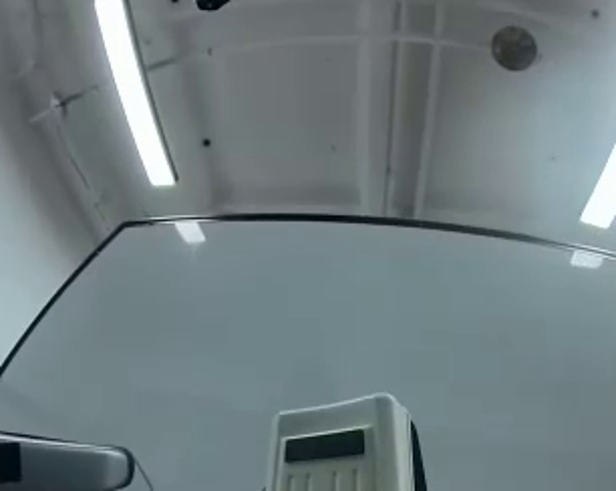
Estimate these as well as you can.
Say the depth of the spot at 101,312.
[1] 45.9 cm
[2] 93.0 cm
[1] 45.9 cm

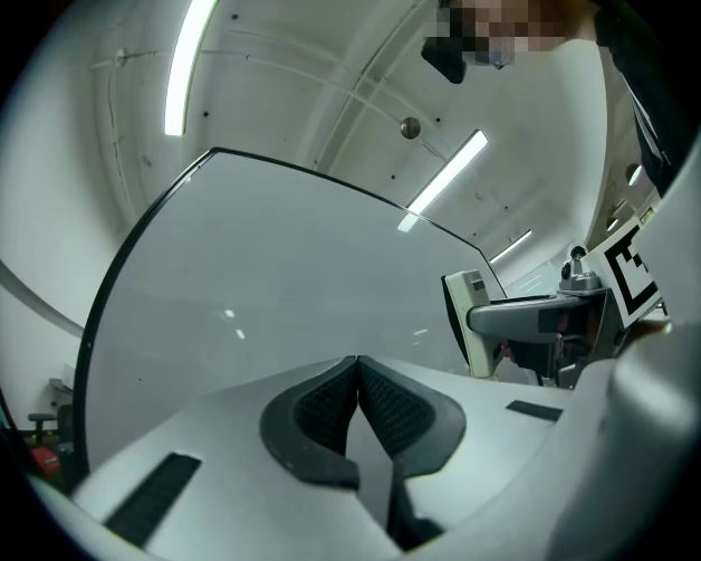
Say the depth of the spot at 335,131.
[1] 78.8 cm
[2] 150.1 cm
[2] 150.1 cm

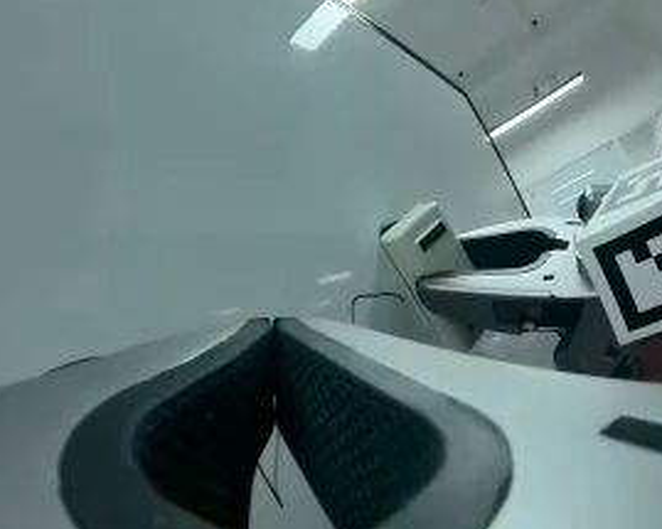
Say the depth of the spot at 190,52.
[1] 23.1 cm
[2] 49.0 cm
[1] 23.1 cm

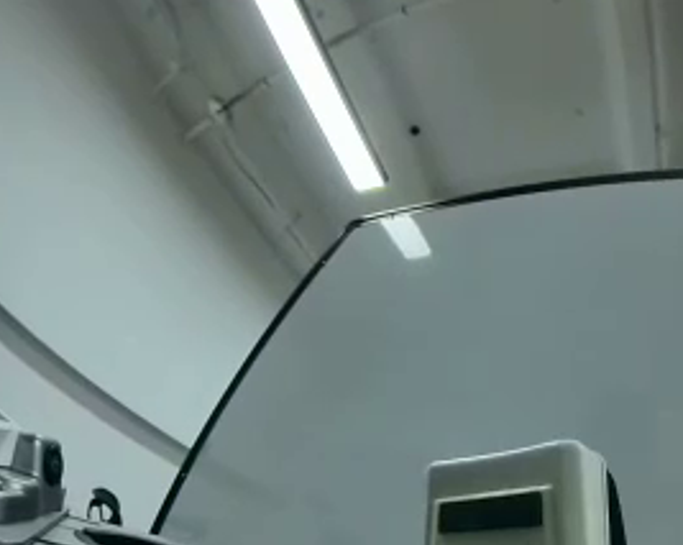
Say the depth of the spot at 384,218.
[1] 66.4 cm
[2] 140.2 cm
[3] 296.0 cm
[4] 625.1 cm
[1] 66.4 cm

